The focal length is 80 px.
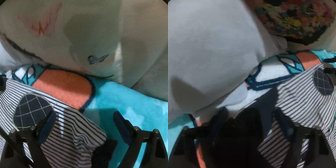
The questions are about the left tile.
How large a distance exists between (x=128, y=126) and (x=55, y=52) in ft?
0.399

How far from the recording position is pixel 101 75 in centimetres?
14.6

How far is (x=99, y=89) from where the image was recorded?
0.483 ft

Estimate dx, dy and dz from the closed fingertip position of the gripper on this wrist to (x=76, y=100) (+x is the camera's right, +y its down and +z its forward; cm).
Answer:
(-1.6, -1.7, 1.2)

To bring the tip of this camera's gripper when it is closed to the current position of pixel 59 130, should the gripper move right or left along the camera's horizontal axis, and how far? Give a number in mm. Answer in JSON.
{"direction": "left", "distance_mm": 43}

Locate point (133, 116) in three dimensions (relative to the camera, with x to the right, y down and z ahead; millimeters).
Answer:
(91, 58, 115)

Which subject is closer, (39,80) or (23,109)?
(23,109)

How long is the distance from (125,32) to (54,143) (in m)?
0.199

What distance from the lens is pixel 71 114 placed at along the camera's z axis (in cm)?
11.9

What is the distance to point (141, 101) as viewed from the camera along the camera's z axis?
0.427 ft

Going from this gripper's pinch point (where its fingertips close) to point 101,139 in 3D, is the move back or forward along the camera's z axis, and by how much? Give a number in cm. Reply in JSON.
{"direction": "back", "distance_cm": 3.8}

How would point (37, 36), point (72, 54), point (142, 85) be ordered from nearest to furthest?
point (37, 36)
point (72, 54)
point (142, 85)

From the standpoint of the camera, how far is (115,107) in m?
0.127

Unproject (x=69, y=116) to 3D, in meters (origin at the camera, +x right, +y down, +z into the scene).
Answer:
(-0.024, 0.051, 0.119)

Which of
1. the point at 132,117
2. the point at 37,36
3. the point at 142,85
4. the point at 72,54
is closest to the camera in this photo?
the point at 37,36

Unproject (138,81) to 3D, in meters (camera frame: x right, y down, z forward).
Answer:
(0.124, -0.008, 0.150)

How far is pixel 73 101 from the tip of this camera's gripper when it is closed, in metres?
0.028

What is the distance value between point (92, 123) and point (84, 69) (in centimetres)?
8.5

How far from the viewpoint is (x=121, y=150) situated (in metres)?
0.085

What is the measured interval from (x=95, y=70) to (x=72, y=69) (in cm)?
4.5

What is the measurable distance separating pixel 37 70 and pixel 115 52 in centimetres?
18.9

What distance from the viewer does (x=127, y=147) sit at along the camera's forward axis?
0.086m

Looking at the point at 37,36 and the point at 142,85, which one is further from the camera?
the point at 142,85

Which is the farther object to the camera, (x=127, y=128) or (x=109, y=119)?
(x=109, y=119)

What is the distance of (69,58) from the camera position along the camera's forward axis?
0.096 meters

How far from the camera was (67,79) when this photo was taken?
6.46 inches

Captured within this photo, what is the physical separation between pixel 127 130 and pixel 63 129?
0.312 ft
